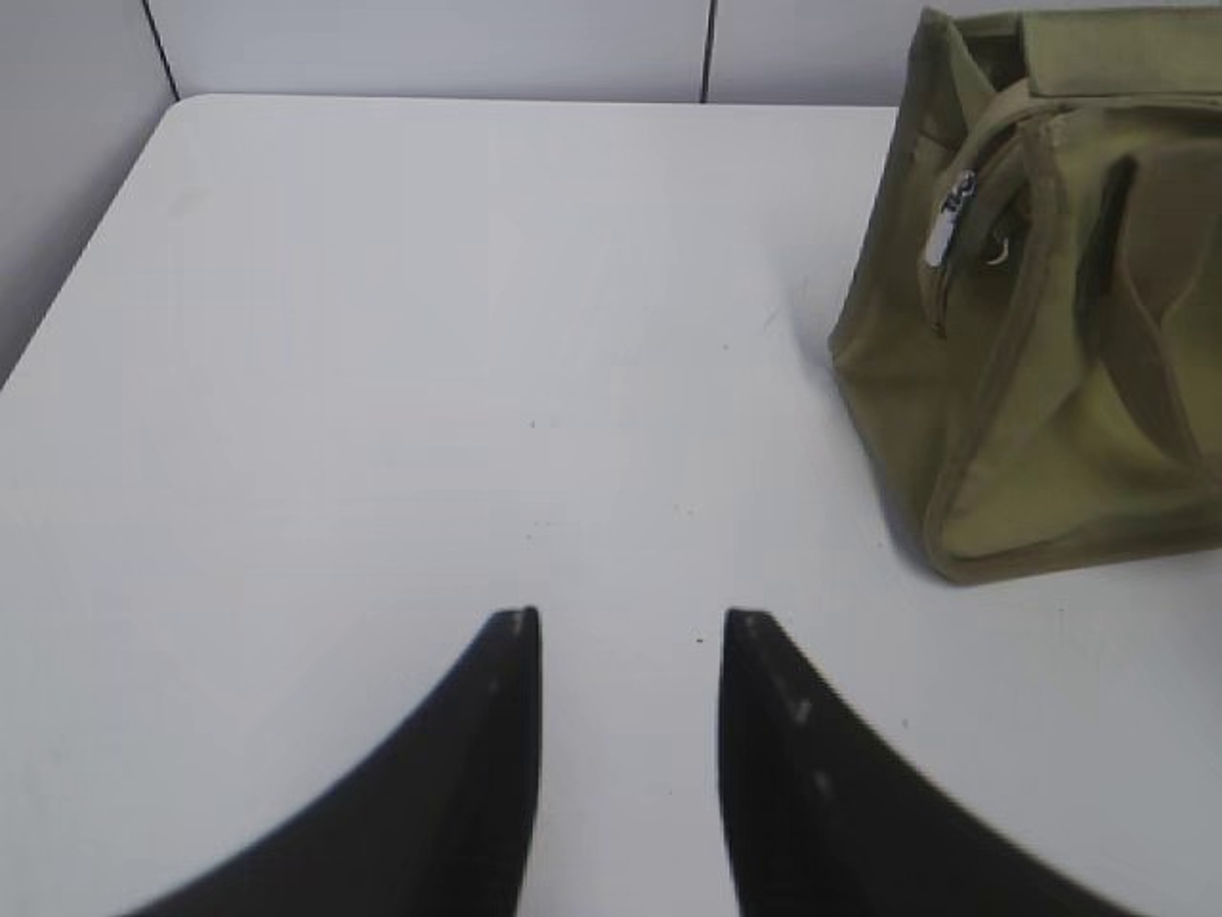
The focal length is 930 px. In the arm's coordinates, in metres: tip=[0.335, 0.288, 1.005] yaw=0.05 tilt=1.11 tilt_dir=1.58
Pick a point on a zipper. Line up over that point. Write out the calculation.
Zipper: pixel (951, 216)
Going straight down, the gripper lands: below the picture
Offset right in the picture ~ 0.133 m
Offset up in the picture ~ 0.255 m
Picture right, in the arm's axes = (cos(yaw), sin(yaw)) = (cos(0.05), sin(0.05)) = (0.999, 0.050)
Picture up, in the arm's axes = (-sin(yaw), cos(yaw)) = (-0.050, 0.999)
Move = offset right * picture right + offset up * picture up = 0.133 * (0.999, 0.050) + 0.255 * (-0.050, 0.999) = (0.120, 0.261) m
New position = tip + move = (0.335, 0.288) + (0.120, 0.261) = (0.455, 0.549) m
Length of the move = sqrt(0.120**2 + 0.261**2) = 0.287 m
Already lined up (within 0.02 m)? 0.287 >= 0.02, so no
